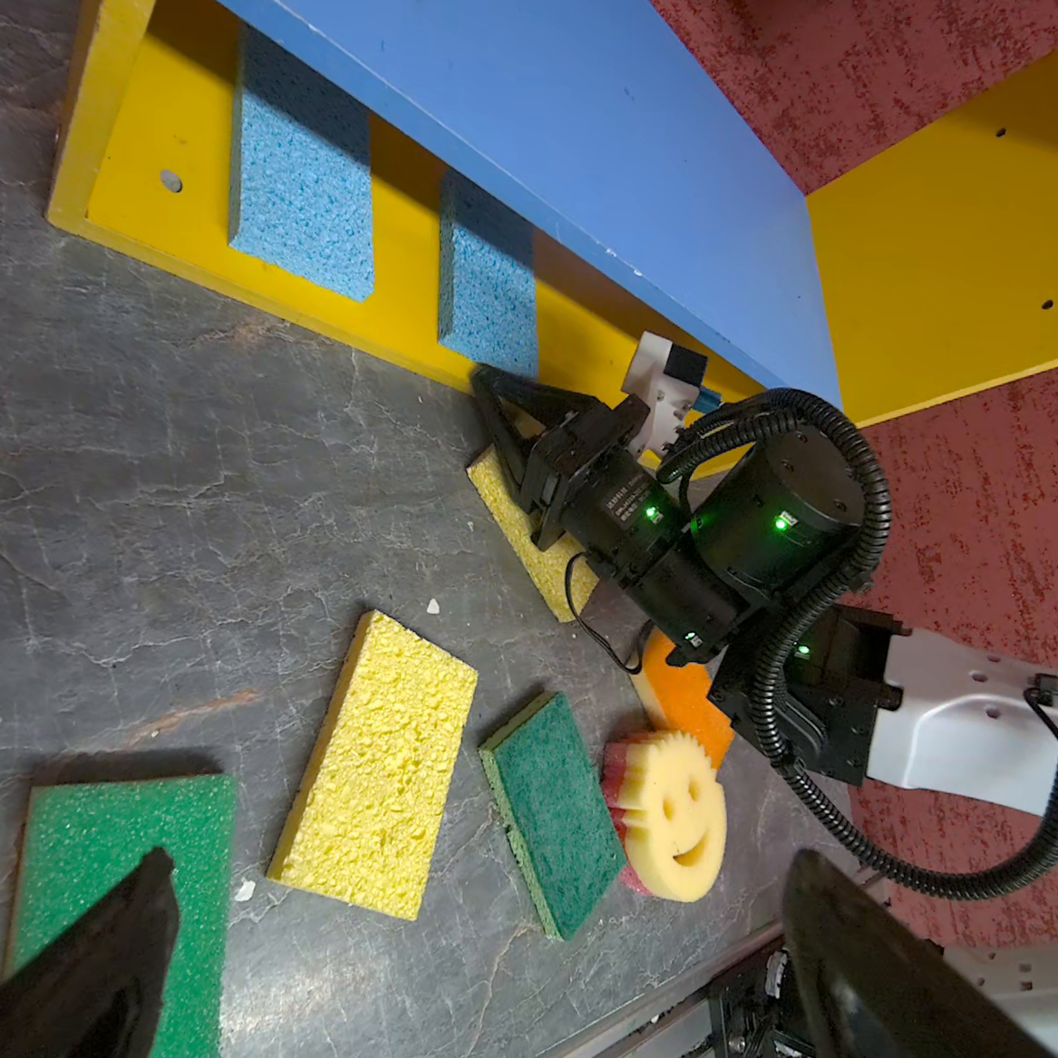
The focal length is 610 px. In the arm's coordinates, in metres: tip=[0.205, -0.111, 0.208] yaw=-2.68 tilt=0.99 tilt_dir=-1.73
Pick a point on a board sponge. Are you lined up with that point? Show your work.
Board sponge: pixel (369, 806)
Spot straight below the gripper: (144, 802)
Error right in the picture ≈ 0.098 m
Error up in the picture ≈ -0.009 m
Picture right, in the arm's axes = (cos(yaw), sin(yaw)) = (cos(-2.68), sin(-2.68)) = (-0.895, -0.445)
Picture up, in the arm's axes = (-sin(yaw), cos(yaw)) = (0.445, -0.895)
Move = error right * picture right + error up * picture up = 0.098 * (-0.895, -0.445) + (-0.009) * (0.445, -0.895) = (-0.092, -0.036) m
New position = tip + move = (0.205, -0.111) + (-0.092, -0.036) = (0.113, -0.147) m
Length of the move = sqrt((-0.092)^2 + (-0.036)^2) = 0.099 m
Lined up (within 0.02 m)? 0.099 >= 0.02, so no
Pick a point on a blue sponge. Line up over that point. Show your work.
Blue sponge: pixel (302, 130)
Spot straight below the gripper: (144, 802)
Error right in the picture ≈ 0.033 m
Error up in the picture ≈ 0.311 m
Picture right, in the arm's axes = (cos(yaw), sin(yaw)) = (cos(-2.68), sin(-2.68)) = (-0.895, -0.445)
Picture up, in the arm's axes = (-sin(yaw), cos(yaw)) = (0.445, -0.895)
Move = error right * picture right + error up * picture up = 0.033 * (-0.895, -0.445) + 0.311 * (0.445, -0.895) = (0.109, -0.293) m
New position = tip + move = (0.205, -0.111) + (0.109, -0.293) = (0.314, -0.404) m
Length of the move = sqrt(0.109^2 + (-0.293)^2) = 0.313 m
Lined up already (within 0.02 m)? 0.313 >= 0.02, so no
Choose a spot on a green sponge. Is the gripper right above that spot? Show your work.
Green sponge: pixel (568, 851)
Spot straight below the gripper: (144, 802)
Error right in the picture ≈ 0.237 m
Error up in the picture ≈ -0.043 m
Picture right, in the arm's axes = (cos(yaw), sin(yaw)) = (cos(-2.68), sin(-2.68)) = (-0.895, -0.445)
Picture up, in the arm's axes = (-sin(yaw), cos(yaw)) = (0.445, -0.895)
Move = error right * picture right + error up * picture up = 0.237 * (-0.895, -0.445) + (-0.043) * (0.445, -0.895) = (-0.231, -0.067) m
New position = tip + move = (0.205, -0.111) + (-0.231, -0.067) = (-0.026, -0.178) m
Length of the move = sqrt((-0.231)^2 + (-0.067)^2) = 0.241 m
Lined up (within 0.02 m)? 0.241 >= 0.02, so no
